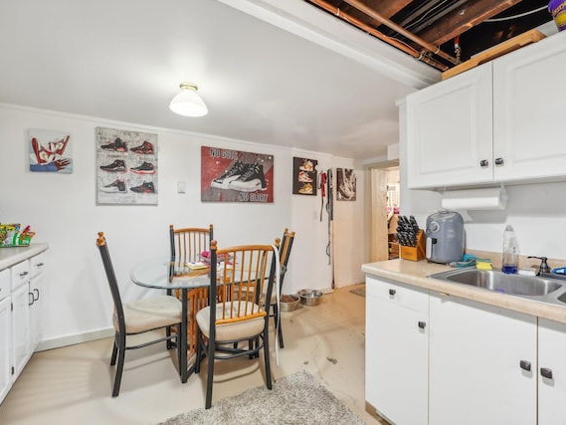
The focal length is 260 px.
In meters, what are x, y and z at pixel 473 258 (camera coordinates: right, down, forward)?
(1.21, 0.29, 1.65)

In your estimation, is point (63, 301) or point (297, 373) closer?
point (297, 373)

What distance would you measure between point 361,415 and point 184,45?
2.42 metres

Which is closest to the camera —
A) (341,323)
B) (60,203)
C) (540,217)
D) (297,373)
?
(540,217)

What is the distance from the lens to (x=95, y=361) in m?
2.22

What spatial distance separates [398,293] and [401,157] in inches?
43.4

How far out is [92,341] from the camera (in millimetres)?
2570

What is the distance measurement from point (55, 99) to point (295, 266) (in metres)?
3.16

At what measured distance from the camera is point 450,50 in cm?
183

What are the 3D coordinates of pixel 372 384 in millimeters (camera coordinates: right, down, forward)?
(543, 1042, 1580)

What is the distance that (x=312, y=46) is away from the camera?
1458mm

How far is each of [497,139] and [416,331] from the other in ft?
3.60

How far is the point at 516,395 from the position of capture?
3.30 feet

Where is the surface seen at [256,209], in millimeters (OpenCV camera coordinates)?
(-357, -39, 3500)

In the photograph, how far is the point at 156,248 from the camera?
289cm

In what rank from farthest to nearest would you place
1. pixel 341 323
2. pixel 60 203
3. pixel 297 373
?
pixel 341 323 > pixel 60 203 > pixel 297 373

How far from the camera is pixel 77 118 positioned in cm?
253

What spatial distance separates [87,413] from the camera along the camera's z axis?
65.1 inches

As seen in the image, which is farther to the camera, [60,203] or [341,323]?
[341,323]

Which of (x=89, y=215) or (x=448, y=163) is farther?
(x=89, y=215)

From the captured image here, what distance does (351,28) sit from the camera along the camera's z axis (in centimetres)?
143

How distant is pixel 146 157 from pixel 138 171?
0.17 meters

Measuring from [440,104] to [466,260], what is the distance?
1.00 metres
